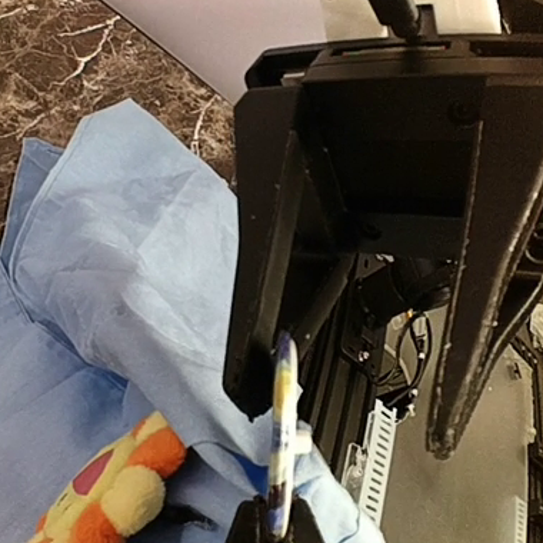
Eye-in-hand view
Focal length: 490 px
Prompt: Numbering the items starting from the image's left edge, which gets number 1, the brooch located at [103, 503] or the thin round disc located at [283, 425]?
Response: The brooch.

Prompt: Which way would a fan aimed from the thin round disc located at [283, 425] at the brooch located at [103, 503] push the air, right or left as seen by the camera?
Response: Left.

